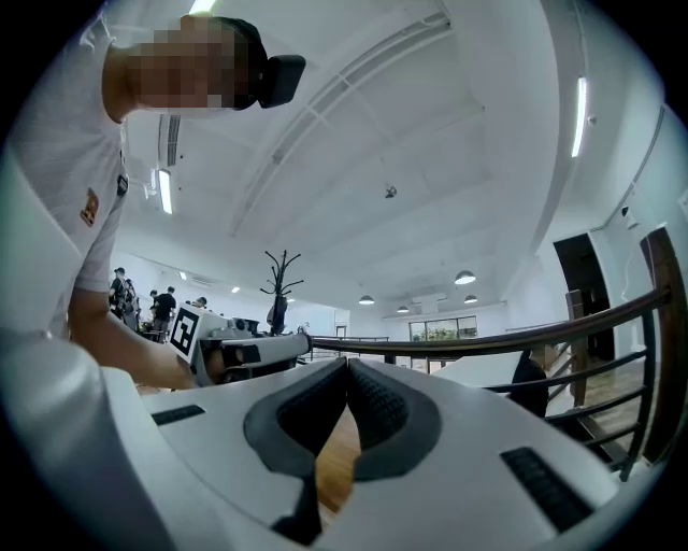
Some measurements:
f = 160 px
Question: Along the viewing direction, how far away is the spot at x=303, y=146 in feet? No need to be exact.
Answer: 8 feet

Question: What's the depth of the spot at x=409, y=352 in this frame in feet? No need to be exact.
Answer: 3 feet

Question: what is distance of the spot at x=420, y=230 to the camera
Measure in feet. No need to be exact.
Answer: 14 feet

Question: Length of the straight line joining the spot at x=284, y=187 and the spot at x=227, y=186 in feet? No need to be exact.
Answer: 5 feet

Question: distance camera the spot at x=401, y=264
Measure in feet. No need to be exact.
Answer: 19 feet

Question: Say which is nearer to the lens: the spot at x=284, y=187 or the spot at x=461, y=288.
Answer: the spot at x=284, y=187

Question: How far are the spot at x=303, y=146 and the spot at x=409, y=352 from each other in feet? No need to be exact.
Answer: 11 feet

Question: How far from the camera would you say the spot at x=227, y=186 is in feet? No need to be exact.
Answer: 10 feet

